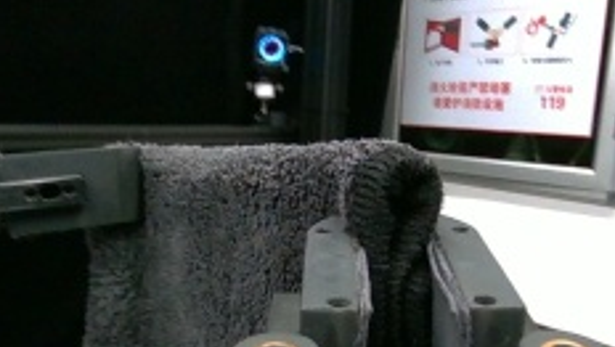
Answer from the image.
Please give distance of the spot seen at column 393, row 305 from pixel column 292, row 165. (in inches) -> 2.2in
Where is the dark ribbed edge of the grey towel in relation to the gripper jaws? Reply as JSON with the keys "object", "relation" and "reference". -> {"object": "dark ribbed edge of the grey towel", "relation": "between", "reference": "gripper jaws"}
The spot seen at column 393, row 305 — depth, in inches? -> 3.6in
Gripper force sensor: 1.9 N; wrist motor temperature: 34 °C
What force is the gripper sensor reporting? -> 1.9 N
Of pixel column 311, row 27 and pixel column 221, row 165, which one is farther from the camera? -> pixel column 311, row 27
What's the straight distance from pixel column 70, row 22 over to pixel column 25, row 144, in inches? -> 9.6in
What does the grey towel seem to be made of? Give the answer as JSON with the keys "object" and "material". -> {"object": "grey towel", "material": "fluffy fabric"}
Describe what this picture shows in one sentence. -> A gripper pinches part of a fluffy grey towel, with a dark background, a glowing blue ring and a sign with red writing behind it.
